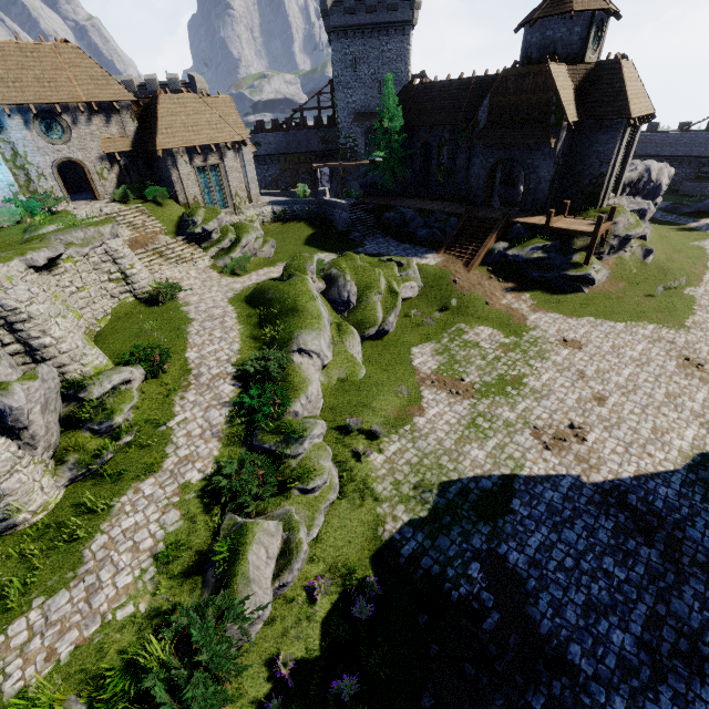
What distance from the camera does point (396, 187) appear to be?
34625 mm

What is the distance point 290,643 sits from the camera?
29.5 ft

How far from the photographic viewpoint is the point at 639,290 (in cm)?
2423

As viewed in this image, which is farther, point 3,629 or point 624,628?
point 624,628

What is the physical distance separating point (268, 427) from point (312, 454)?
191 cm

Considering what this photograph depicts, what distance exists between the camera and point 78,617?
8.16 metres

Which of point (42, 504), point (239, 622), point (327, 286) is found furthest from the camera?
point (327, 286)

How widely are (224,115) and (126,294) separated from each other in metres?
21.3

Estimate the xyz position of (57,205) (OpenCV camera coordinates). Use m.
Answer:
(-19.39, -9.71, 23.11)

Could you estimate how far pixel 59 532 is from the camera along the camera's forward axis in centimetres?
964

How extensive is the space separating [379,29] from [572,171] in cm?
3286

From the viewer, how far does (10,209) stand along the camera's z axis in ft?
67.8

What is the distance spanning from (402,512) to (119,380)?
11.0 meters

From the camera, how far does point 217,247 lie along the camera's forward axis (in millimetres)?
25141

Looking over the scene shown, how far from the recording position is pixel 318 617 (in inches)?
372

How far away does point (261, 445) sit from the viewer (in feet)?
38.4

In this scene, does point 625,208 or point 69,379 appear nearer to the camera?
point 69,379

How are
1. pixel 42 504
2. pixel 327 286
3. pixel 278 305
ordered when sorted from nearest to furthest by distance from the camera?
pixel 42 504
pixel 278 305
pixel 327 286

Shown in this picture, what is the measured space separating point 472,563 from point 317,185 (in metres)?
55.4

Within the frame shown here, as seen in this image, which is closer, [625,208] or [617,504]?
[617,504]

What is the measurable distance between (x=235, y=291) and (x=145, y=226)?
9845mm

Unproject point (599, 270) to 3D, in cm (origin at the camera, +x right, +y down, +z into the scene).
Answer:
(1700, -580, 2456)

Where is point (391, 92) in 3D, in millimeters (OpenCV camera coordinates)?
(3247, -22922, 31016)
